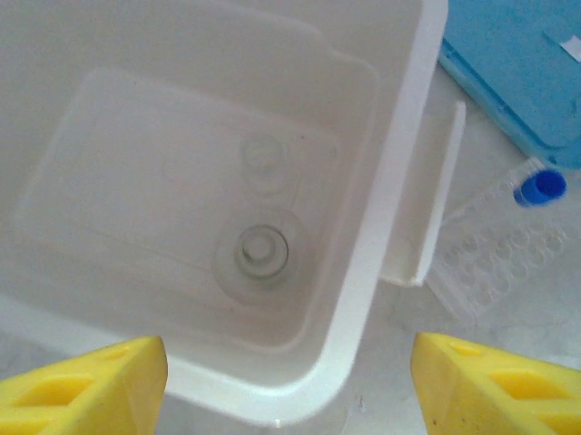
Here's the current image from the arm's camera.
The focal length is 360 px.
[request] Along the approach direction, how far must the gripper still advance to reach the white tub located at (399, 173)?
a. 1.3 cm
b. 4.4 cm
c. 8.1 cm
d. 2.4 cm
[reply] c. 8.1 cm
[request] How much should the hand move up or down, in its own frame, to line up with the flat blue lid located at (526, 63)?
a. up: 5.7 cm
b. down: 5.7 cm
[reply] a. up: 5.7 cm
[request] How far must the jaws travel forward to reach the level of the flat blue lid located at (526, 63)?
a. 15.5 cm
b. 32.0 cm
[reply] b. 32.0 cm
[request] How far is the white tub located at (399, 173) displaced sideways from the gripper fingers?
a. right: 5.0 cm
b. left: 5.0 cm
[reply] a. right: 5.0 cm
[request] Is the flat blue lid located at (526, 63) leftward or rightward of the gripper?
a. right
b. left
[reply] a. right
